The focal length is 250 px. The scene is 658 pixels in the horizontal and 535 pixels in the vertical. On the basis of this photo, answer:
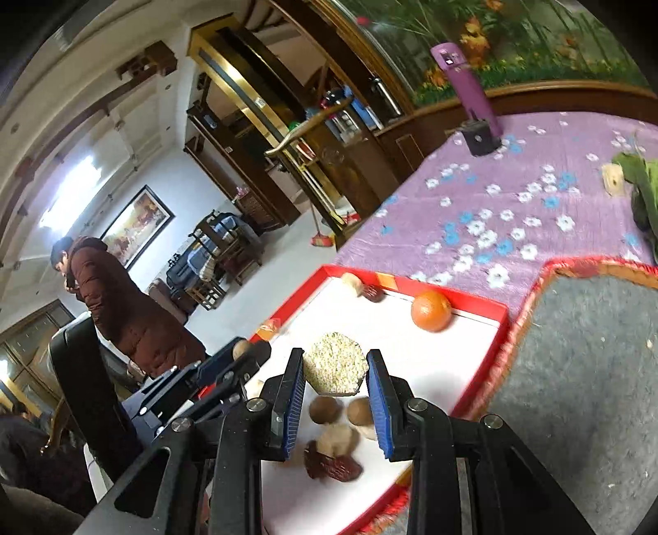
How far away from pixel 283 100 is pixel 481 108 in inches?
78.96

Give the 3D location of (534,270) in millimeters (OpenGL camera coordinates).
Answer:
(187, 21, -178)

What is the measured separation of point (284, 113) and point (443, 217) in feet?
6.76

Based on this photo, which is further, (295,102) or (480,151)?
(295,102)

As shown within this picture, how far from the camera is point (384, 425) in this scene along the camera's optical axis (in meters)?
0.07

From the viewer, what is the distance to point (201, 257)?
3149 millimetres

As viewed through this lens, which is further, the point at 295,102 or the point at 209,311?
the point at 209,311

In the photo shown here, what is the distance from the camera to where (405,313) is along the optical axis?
0.808ft

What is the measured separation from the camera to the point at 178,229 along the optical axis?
4.34 metres

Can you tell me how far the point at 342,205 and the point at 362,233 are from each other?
1.71 meters

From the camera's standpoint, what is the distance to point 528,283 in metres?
0.18

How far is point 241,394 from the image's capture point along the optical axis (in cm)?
14.0

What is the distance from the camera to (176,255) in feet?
13.88

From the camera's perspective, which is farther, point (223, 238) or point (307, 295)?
point (223, 238)

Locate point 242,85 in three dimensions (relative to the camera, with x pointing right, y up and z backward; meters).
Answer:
(-0.753, 1.772, -1.528)

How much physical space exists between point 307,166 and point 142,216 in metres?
4.02

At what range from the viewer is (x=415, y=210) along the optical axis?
1.218ft
